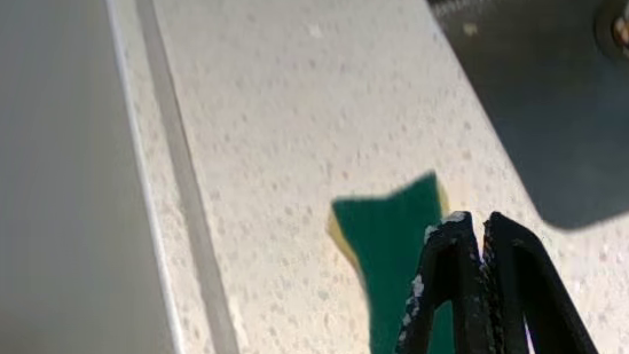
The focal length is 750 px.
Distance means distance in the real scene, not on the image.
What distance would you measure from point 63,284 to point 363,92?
0.23m

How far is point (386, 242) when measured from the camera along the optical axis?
13.33 inches

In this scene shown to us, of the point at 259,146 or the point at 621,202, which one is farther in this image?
the point at 621,202

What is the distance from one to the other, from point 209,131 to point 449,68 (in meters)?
0.13

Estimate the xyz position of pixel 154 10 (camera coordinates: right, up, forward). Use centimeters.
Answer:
(-9.2, 9.5, 47.2)

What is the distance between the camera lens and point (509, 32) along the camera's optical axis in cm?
72.1

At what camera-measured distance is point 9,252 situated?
0.624 ft

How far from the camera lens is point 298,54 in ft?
1.42

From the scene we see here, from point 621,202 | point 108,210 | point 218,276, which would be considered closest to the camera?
point 108,210

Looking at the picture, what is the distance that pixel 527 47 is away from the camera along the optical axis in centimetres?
70.9

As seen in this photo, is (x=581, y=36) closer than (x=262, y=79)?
No

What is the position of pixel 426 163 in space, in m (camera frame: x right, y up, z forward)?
(0.056, 0.007, 0.372)

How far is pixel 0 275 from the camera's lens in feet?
0.59

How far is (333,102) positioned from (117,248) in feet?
0.56

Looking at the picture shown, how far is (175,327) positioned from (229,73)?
178 millimetres

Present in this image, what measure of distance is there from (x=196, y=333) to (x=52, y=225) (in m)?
0.10

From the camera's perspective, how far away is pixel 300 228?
1.211 ft

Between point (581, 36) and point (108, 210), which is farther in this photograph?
point (581, 36)

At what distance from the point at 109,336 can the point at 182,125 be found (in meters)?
0.20

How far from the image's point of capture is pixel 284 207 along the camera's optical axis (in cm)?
37.7

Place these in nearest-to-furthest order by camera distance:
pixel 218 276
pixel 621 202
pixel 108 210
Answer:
pixel 108 210 → pixel 218 276 → pixel 621 202

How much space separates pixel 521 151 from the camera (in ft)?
2.12

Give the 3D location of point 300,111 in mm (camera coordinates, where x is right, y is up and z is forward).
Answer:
(-6, 34, 410)
